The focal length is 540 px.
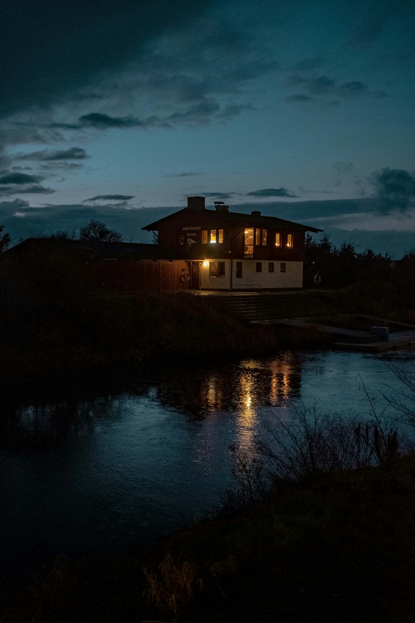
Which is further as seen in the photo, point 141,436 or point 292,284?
point 292,284

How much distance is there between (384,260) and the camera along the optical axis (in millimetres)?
56594

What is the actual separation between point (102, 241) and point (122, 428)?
1160 inches

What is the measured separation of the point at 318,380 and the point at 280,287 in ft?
104

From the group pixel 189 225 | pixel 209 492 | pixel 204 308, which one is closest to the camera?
pixel 209 492

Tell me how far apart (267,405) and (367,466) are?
744cm

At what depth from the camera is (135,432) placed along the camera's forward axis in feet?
44.5

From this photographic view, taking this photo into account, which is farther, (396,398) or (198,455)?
(396,398)

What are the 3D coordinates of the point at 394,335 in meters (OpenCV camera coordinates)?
(11.71, 1.49, 33.94)

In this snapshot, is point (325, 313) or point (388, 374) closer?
point (388, 374)

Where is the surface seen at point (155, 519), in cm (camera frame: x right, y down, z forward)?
(-79, 320, 832)

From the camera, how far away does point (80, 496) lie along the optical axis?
9.33 metres

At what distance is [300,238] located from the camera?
53.6 m

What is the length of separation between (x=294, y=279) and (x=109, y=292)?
1033 inches

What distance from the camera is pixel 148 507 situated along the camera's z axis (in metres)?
8.80

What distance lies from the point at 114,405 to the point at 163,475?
6478 millimetres

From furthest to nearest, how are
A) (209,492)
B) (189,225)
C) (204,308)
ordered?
1. (189,225)
2. (204,308)
3. (209,492)

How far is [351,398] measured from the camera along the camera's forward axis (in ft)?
56.6

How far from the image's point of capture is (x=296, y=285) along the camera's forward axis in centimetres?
5353

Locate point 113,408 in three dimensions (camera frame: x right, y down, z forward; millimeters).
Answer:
(-2797, 2883, 16047)

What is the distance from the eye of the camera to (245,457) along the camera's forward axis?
11086 millimetres

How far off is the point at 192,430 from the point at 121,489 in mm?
4129

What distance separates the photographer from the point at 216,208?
2077 inches
